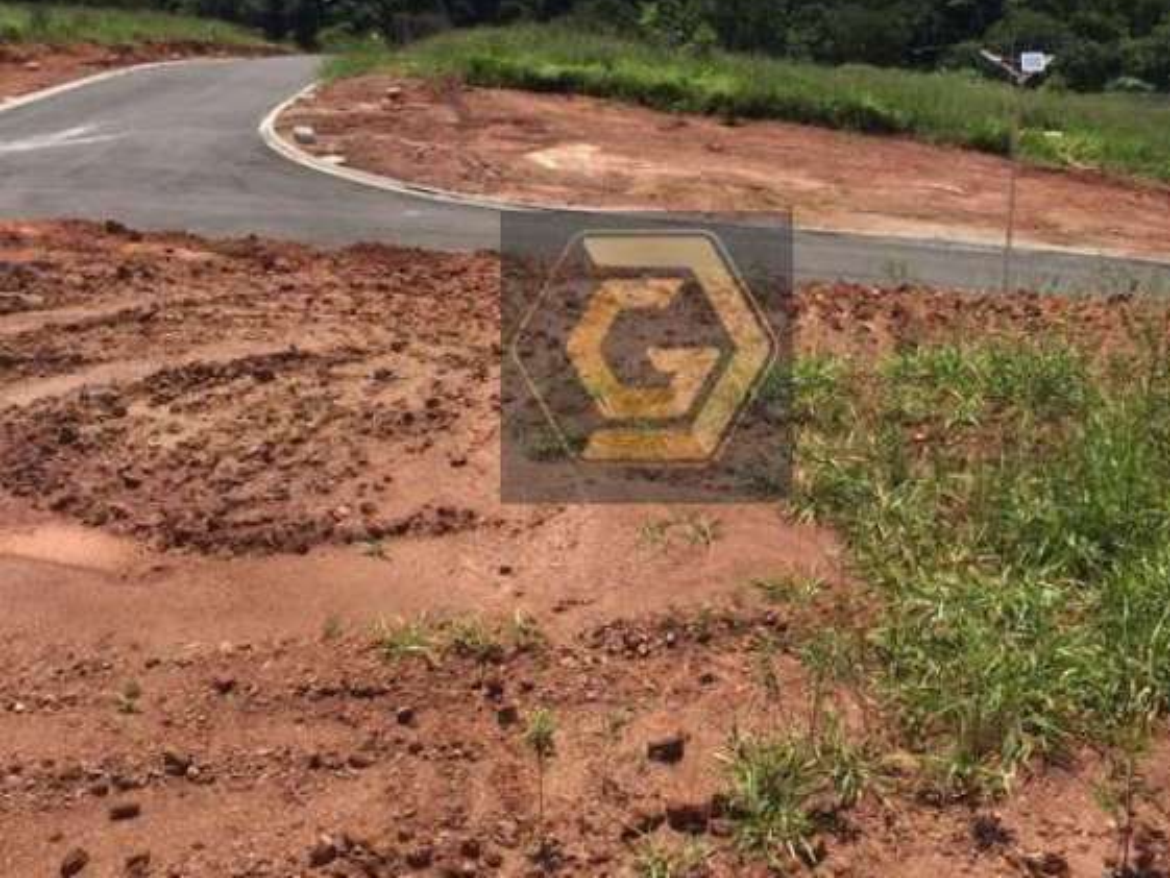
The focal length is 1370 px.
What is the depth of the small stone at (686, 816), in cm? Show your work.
Edges: (666, 818), (710, 818)
Actual size ≈ 12.9 cm
Size in pixels = 710 − 666 = 44 px
Depth = focal length × actual size / size in pixels = 1370 × 12.9 / 44 = 401.7 cm
